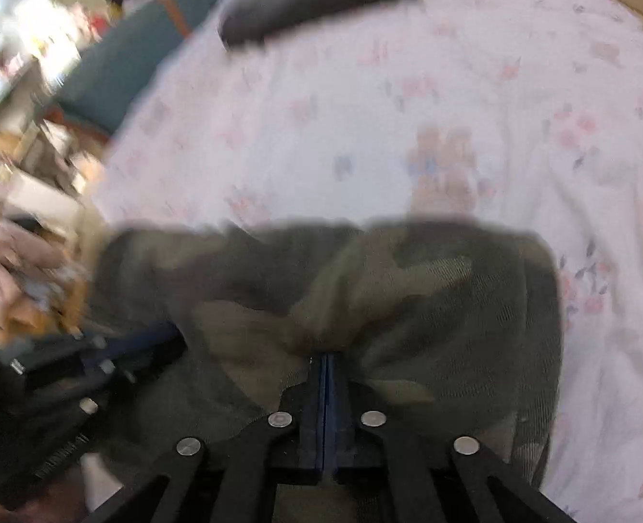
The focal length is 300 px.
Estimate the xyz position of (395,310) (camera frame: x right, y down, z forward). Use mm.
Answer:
(31, 20, 120)

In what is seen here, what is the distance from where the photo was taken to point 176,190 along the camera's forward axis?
261 mm

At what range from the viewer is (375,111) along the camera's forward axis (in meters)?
0.19

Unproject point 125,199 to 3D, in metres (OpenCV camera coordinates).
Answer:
(-0.243, -0.082, 0.304)

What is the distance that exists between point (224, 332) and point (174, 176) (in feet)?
0.68

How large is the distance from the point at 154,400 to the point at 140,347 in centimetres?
3.7

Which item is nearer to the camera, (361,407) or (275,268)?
(361,407)

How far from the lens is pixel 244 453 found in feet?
0.20

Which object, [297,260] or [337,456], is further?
[297,260]

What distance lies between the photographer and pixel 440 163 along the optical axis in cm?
16.0

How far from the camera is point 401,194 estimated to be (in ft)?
0.54

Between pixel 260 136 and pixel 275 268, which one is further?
pixel 260 136

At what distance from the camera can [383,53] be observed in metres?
0.21

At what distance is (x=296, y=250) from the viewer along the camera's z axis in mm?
154

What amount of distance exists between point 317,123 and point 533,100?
0.535 feet

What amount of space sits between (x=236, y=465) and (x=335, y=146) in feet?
0.63

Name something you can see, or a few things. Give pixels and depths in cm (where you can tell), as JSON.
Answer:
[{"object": "pants", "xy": [389, 293], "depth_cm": 12.2}, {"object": "teal chair", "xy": [120, 72]}]

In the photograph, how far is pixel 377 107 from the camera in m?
0.20
